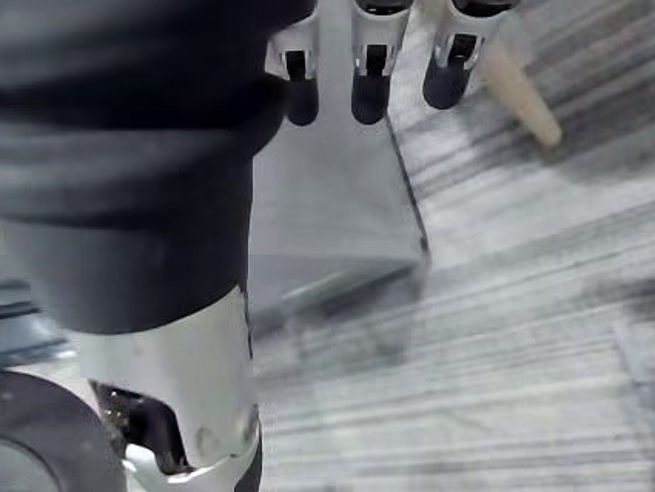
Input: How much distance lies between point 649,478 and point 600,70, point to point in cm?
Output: 44.4 cm
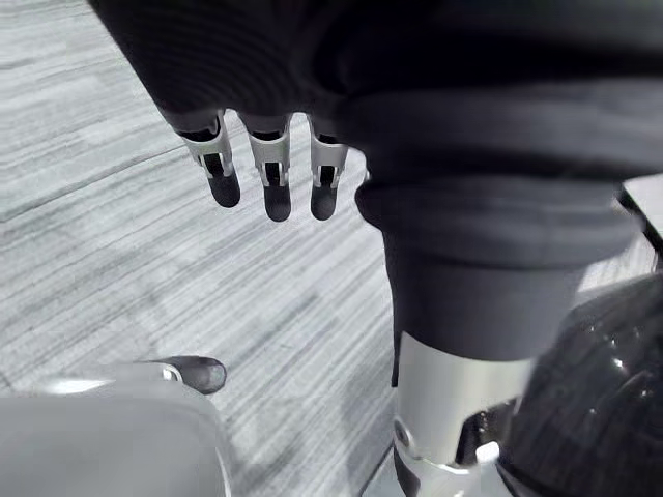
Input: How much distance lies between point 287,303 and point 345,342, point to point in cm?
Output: 15.3 cm
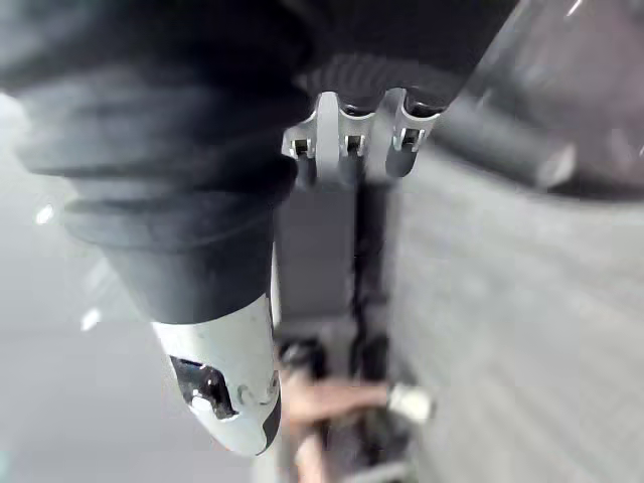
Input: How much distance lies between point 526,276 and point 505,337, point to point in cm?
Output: 18.2 cm
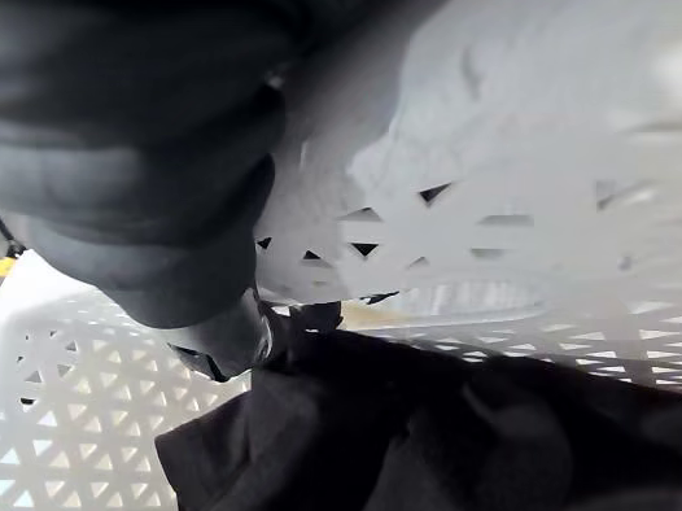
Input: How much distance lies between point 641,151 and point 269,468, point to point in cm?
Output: 10.1 cm
